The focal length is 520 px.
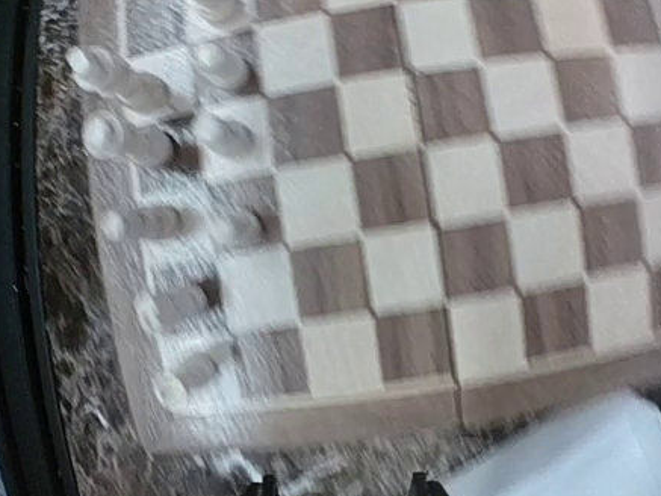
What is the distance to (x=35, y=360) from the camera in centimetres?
24.5

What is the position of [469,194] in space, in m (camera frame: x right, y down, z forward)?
(0.054, -0.021, 0.195)

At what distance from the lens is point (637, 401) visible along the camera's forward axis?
18.6cm

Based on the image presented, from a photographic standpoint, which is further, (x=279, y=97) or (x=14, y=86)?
(x=14, y=86)

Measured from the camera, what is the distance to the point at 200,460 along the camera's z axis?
23.9cm

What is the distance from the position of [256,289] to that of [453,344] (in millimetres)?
81

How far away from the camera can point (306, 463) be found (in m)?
0.234

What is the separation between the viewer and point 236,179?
204 mm

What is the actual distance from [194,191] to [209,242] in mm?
22

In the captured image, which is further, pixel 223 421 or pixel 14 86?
pixel 14 86

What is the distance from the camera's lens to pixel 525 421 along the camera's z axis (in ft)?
0.728

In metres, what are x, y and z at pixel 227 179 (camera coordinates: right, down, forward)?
(-0.041, -0.027, 0.204)

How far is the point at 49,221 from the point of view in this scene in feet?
0.786

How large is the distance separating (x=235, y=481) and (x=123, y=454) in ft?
0.203

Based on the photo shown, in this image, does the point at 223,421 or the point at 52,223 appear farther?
the point at 52,223

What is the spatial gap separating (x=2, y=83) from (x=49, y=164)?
6.0 cm

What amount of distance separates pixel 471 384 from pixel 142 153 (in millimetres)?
159

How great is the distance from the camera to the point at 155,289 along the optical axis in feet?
0.688

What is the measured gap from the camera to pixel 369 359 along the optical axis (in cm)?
20.2

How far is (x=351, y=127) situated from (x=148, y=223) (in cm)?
8.5

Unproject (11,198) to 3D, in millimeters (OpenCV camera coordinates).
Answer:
(-170, -26, 240)
